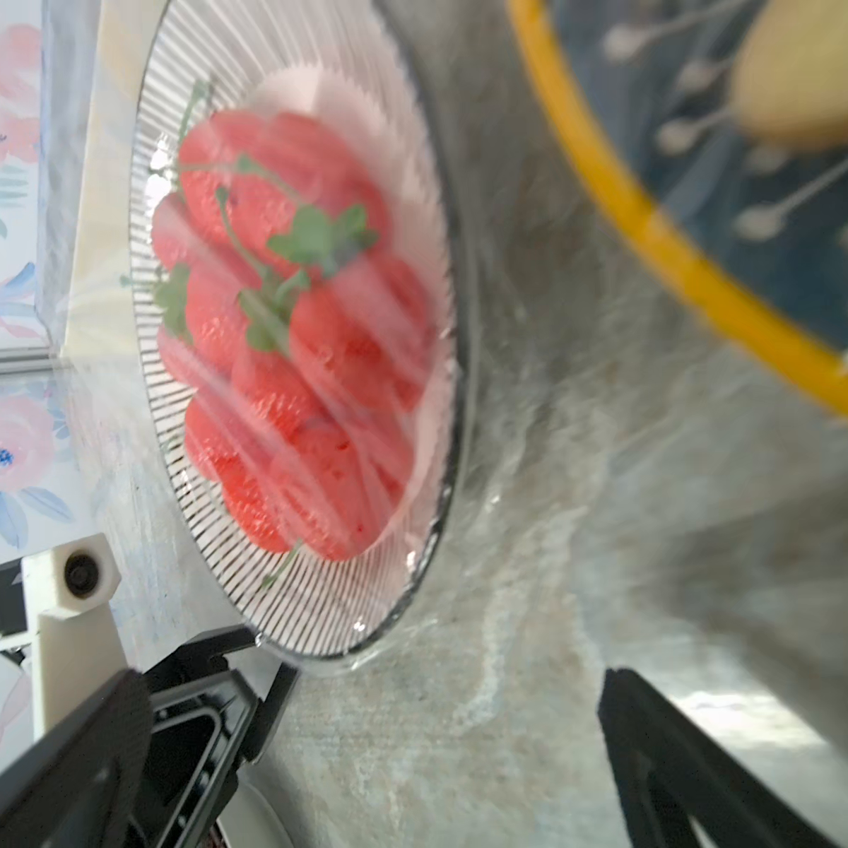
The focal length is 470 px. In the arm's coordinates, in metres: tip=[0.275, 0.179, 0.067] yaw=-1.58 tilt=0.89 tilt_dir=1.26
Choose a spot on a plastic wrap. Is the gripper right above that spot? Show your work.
Plastic wrap: pixel (269, 345)
Where the gripper would land: (551, 585)
Gap right in the picture ≈ -0.068 m
Gap up in the picture ≈ 0.059 m
Picture right, in the arm's axes = (cos(yaw), sin(yaw)) = (cos(-1.58), sin(-1.58)) = (-0.009, -1.000)
Picture up, in the arm's axes = (-sin(yaw), cos(yaw)) = (1.000, -0.009)
Move = gap right · picture right + gap up · picture up = -0.068 · (-0.009, -1.000) + 0.059 · (1.000, -0.009) = (0.060, 0.067) m
Goal = tip + move = (0.275, 0.179) + (0.060, 0.067) = (0.335, 0.246) m
Length of the move = √(0.060² + 0.067²) = 0.090 m
Lined up (within 0.02 m)? 0.090 ≥ 0.02, so no
